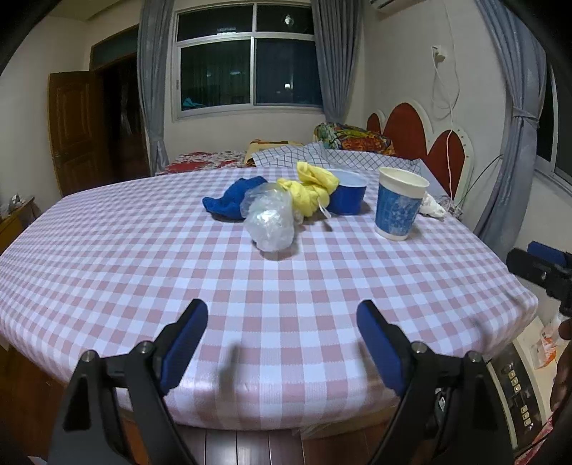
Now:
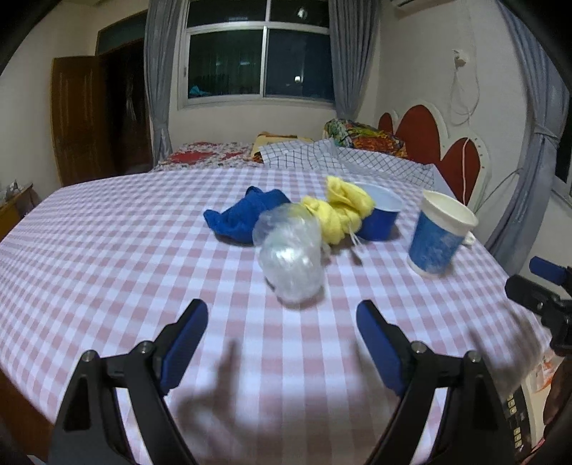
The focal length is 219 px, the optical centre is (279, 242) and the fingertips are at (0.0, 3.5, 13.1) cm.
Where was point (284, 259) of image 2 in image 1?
[263, 218]
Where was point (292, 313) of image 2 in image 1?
[271, 263]
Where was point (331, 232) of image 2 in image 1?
[301, 204]
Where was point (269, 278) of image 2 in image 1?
[253, 237]
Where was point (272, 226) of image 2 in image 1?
[253, 197]
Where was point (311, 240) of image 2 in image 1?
[282, 204]
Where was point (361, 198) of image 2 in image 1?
[326, 177]
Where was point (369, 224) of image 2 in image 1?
[337, 199]
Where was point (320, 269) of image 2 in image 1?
[293, 229]
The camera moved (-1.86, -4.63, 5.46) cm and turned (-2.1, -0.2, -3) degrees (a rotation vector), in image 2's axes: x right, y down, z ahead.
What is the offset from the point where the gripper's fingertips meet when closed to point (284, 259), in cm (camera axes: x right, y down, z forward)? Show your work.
Same point in image 1: (263, 218)
Lens distortion: small
Corrected for the turn = (263, 218) rotated by (2.1, 0.2, 3) degrees = (265, 209)
Disparity in y = 209 - 259 = -50 px
Pixels from centre = 209 - 242 = -33 px
Depth = (focal length * move down - pixels from centre * move ahead) / disparity = (219 * (-4.63) - (-33) * 5.46) / (-50) = (-1013.97 - (-180.18)) / (-50) = -833.79 / (-50) = 16.7 cm
Right of the camera = (x - centre x) * depth / focal length = (284 - 279) * 16.7 / 219 = 0.4 cm
Down from the camera = (y - centre y) * depth / focal length = (259 - 242) * 16.7 / 219 = 1.3 cm
Offset = (right, down, depth) - fingertips = (0.4, 1.3, 16.7) - (0.0, 3.5, 13.1) = (0.4, -2.2, 3.6) cm
Between the fingers? no
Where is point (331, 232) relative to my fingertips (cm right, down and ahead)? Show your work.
Same point in image 1: (301, 204)
Lens distortion: small
Corrected for the turn = (301, 204) rotated by (2.1, 0.2, 3) degrees = (304, 197)
Disparity in y = 197 - 232 = -35 px
Pixels from centre = 197 - 242 = -45 px
Depth = (focal length * move down - pixels from centre * move ahead) / disparity = (219 * (-4.63) - (-45) * 5.46) / (-35) = (-1013.97 - (-245.7)) / (-35) = -768.27 / (-35) = 22.0 cm
Right of the camera = (x - centre x) * depth / focal length = (331 - 279) * 22.0 / 219 = 5.2 cm
Down from the camera = (y - centre y) * depth / focal length = (232 - 242) * 22.0 / 219 = -1.0 cm
Offset = (right, down, depth) - fingertips = (5.2, -1.0, 22.0) - (0.0, 3.5, 13.1) = (5.2, -4.5, 8.9) cm
Between the fingers? no
